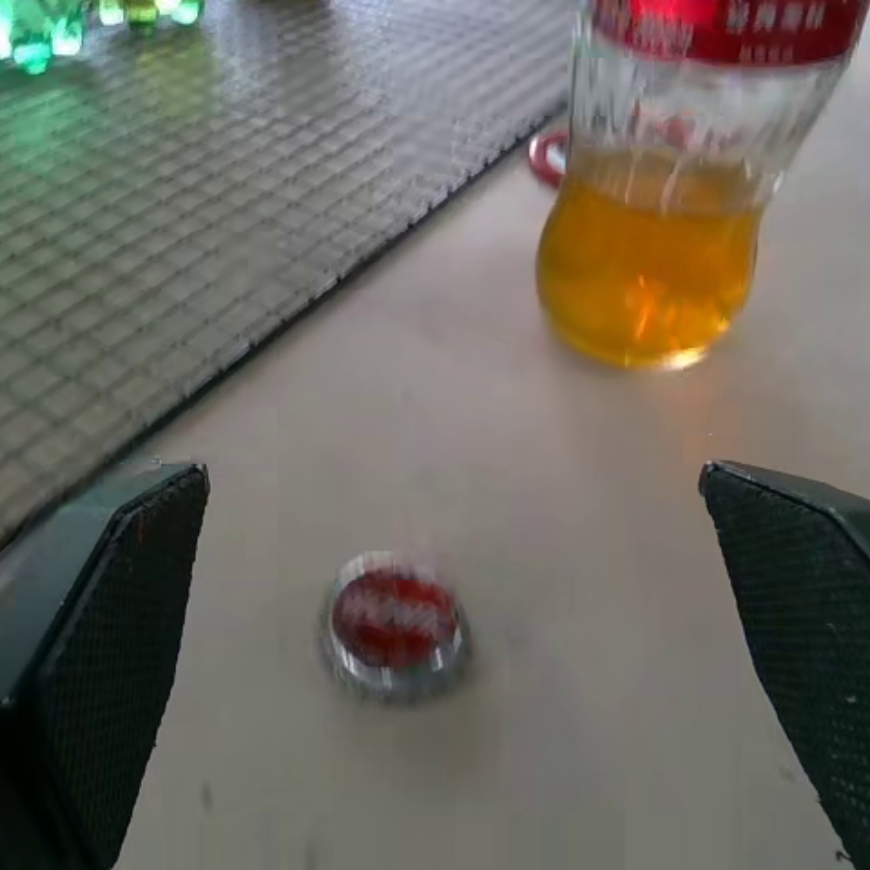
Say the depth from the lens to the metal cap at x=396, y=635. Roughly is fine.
Roughly 129 millimetres
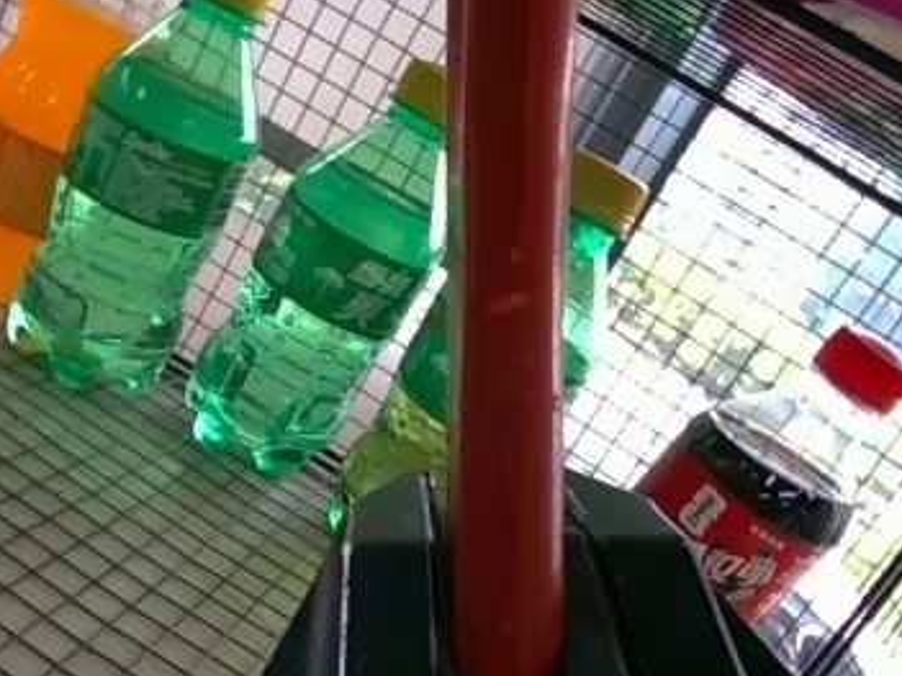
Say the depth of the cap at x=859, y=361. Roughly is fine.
Roughly 322 millimetres
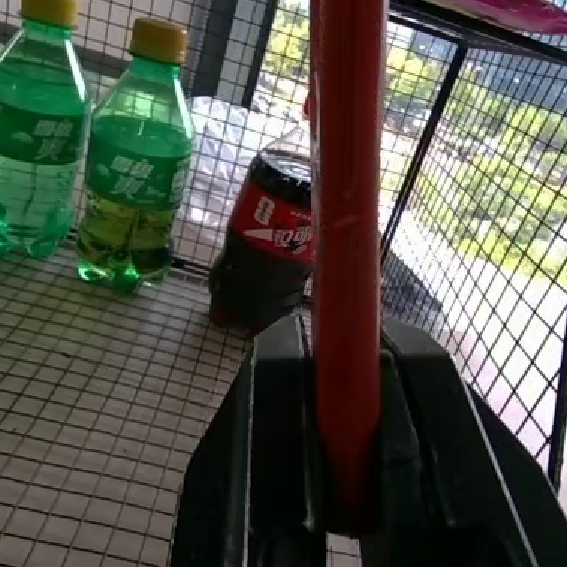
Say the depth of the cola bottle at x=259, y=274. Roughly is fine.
Roughly 328 millimetres
